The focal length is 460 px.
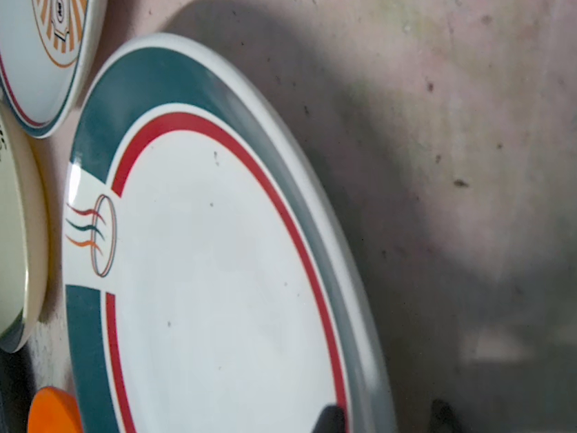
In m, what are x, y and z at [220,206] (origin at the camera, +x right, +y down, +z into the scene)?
(-0.018, -0.003, 0.143)

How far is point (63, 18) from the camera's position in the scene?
23.8cm

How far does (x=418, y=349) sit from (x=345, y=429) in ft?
0.067

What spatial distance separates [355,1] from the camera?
0.325 feet

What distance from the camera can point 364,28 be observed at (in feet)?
0.322

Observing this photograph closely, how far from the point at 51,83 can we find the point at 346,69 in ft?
0.630

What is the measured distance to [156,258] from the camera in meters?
0.184

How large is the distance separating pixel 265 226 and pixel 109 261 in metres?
0.109

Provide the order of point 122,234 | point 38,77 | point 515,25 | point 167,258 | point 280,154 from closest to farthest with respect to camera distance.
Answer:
point 515,25, point 280,154, point 167,258, point 122,234, point 38,77

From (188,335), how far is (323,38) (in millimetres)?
106

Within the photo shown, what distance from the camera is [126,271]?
20.5 cm

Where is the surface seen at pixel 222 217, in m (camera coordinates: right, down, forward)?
(-0.018, 0.000, 0.143)

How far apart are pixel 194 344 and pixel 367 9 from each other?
11.8 cm

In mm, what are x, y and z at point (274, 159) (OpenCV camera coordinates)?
(-2, -12, 104)

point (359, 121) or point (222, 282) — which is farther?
point (222, 282)

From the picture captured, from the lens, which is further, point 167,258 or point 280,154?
point 167,258

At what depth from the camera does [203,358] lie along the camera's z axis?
0.165m

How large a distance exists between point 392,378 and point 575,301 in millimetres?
47

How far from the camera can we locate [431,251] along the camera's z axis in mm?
93

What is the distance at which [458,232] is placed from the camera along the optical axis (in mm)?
87

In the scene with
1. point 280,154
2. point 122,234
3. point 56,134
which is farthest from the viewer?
point 56,134

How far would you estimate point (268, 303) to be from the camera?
0.428 feet

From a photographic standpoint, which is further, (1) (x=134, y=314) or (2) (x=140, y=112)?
(1) (x=134, y=314)
